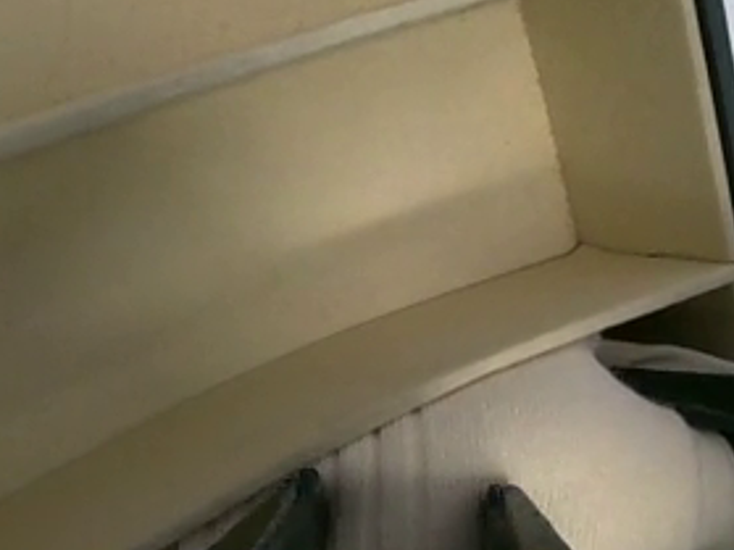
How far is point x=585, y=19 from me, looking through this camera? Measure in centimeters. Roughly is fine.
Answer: 20 centimeters.
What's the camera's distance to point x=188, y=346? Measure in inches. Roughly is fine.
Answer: 7 inches.
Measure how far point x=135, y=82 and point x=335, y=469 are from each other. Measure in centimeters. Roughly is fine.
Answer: 7 centimeters.
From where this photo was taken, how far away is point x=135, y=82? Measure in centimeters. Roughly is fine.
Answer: 17 centimeters.
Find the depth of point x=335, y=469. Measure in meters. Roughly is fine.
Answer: 0.15 meters.
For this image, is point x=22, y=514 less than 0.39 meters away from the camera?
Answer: Yes.
